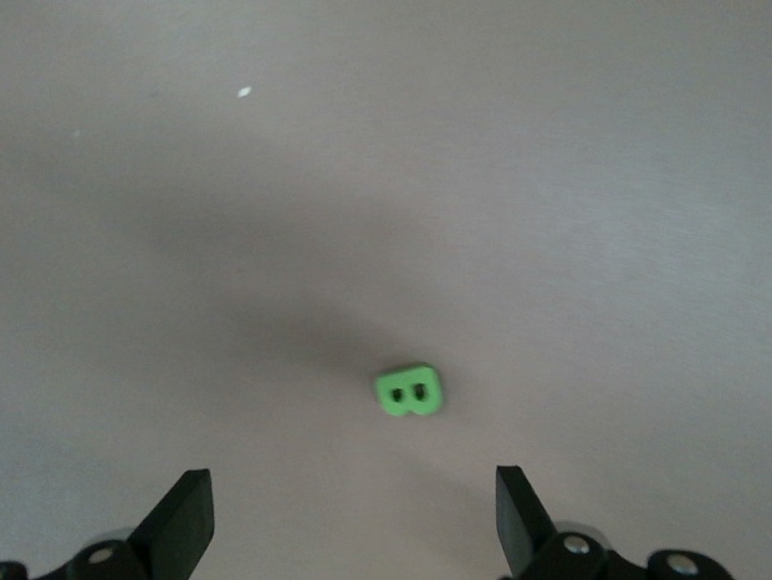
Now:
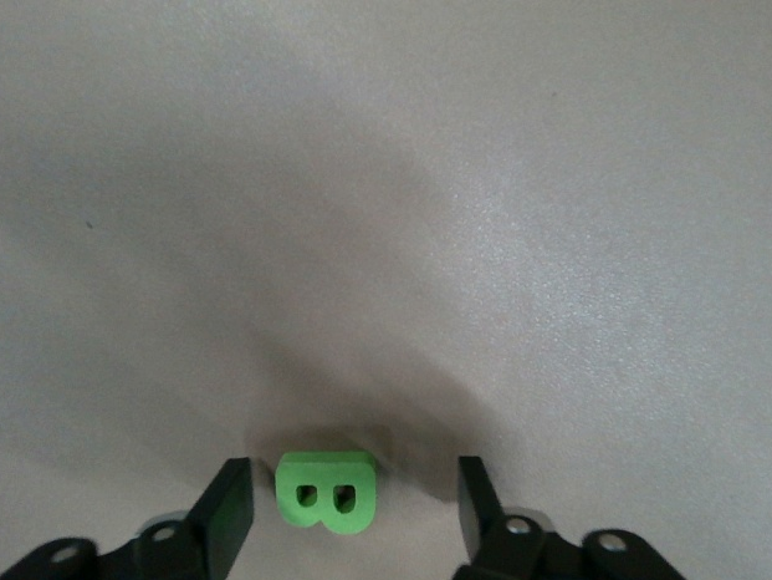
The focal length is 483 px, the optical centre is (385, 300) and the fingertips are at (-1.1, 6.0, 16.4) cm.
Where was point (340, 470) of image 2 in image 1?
[414, 376]
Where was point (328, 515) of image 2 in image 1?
[413, 404]
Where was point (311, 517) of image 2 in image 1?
[403, 407]
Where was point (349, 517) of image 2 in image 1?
[426, 402]
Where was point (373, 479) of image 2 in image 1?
[434, 376]
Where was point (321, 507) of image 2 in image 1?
[407, 399]
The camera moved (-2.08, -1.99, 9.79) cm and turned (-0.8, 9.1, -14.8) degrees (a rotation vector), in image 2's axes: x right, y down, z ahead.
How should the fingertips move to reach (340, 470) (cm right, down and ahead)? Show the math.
In image 1: (414, 376)
Lens distortion: small
With the camera's turn undone = (414, 376) rotated by (0.8, -9.1, 14.8) degrees = (318, 365)
Shift in y = 365 − 470 = -105 px
Pixels from centre = 365 − 300 = 65 px
Depth = (focal length × move down − pixels from centre × move ahead) / shift = (483 × (-1.99) − 65 × 9.79) / (-105) = (-961.17 − 636.35) / (-105) = -1597.52 / (-105) = 15.2 cm
Right of the camera = (x − centre x) × depth / focal length = (340 − 385) × 15.2 / 483 = -1.4 cm
Down from the camera = (y − centre y) × depth / focal length = (470 − 300) × 15.2 / 483 = 5.3 cm
From the fingertips = (right, down, depth) − fingertips = (-1.4, 5.3, 15.2) − (-1.1, 6.0, 16.4) = (-0.3, -0.7, -1.2) cm
Would the fingertips close on that exact spot? yes
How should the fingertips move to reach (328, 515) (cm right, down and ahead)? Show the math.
In image 1: (413, 404)
Lens distortion: small
With the camera's turn undone = (413, 404) rotated by (0.8, -9.1, 14.8) degrees = (310, 392)
Shift in y = 392 − 515 = -123 px
Pixels from centre = 392 − 300 = 92 px
Depth = (focal length × move down − pixels from centre × move ahead) / shift = (483 × (-1.99) − 92 × 9.79) / (-123) = (-961.17 − 900.68) / (-123) = -1861.85 / (-123) = 15.1 cm
Right of the camera = (x − centre x) × depth / focal length = (328 − 385) × 15.1 / 483 = -1.8 cm
Down from the camera = (y − centre y) × depth / focal length = (515 − 300) × 15.1 / 483 = 6.7 cm
From the fingertips = (right, down, depth) − fingertips = (-1.8, 6.7, 15.1) − (-1.1, 6.0, 16.4) = (-0.7, 0.7, -1.3) cm
Would the fingertips close on that exact spot? yes
